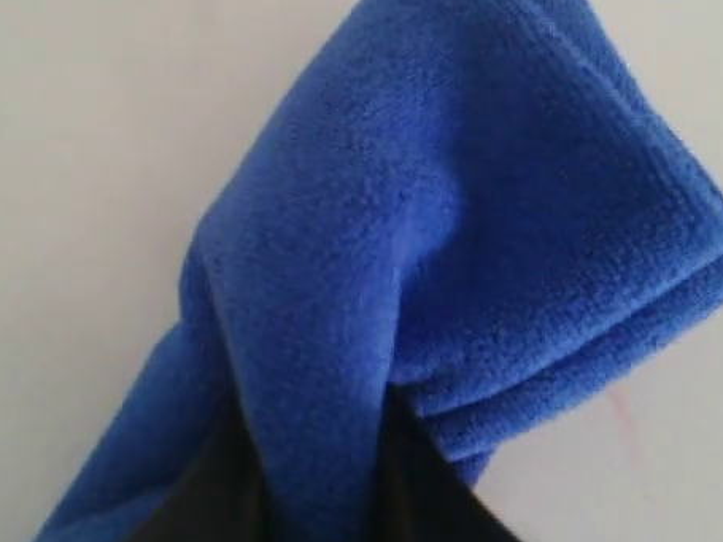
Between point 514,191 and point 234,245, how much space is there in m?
0.04

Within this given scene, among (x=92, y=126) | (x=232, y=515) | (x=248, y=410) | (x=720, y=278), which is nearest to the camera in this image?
(x=232, y=515)

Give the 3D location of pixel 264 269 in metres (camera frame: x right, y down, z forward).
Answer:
(-0.013, 0.000, 0.107)

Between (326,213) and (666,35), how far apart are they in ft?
0.34

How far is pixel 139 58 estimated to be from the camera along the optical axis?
154mm

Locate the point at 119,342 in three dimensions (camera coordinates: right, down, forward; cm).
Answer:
(-4.5, 1.3, 14.4)

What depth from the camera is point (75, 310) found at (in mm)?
144

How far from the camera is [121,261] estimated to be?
0.15 metres

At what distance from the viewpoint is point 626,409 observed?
154 mm

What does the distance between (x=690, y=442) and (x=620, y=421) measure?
0.01 metres

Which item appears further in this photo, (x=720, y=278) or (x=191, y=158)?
(x=191, y=158)

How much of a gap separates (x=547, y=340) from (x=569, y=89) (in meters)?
0.04

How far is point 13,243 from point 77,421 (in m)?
0.04

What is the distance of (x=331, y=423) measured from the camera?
0.10 meters

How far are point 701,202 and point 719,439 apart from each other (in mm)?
64

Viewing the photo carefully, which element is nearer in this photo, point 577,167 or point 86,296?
point 577,167

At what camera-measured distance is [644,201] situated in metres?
0.11

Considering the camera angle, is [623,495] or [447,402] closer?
[447,402]

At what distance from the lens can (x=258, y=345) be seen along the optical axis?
104 millimetres

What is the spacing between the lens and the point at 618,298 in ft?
0.37

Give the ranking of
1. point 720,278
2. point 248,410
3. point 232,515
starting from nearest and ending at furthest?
1. point 232,515
2. point 248,410
3. point 720,278

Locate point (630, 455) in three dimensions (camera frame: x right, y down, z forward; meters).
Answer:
(0.050, 0.035, 0.153)

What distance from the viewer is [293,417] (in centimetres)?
10.0
